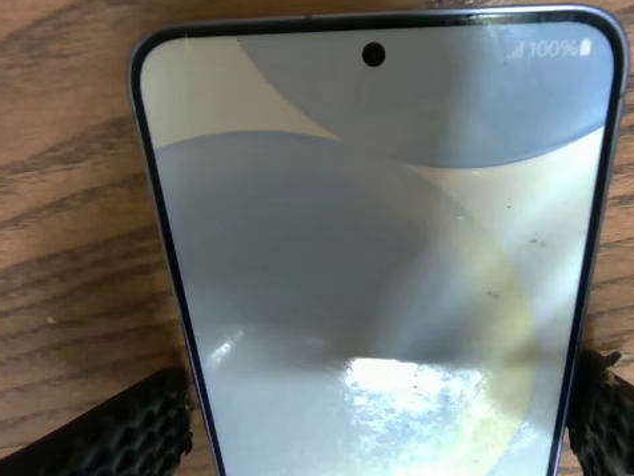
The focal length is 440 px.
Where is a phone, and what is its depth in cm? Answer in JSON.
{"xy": [378, 147], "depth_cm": 7.0}
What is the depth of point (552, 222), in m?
0.075
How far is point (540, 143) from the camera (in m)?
0.069
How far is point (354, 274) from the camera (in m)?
0.079
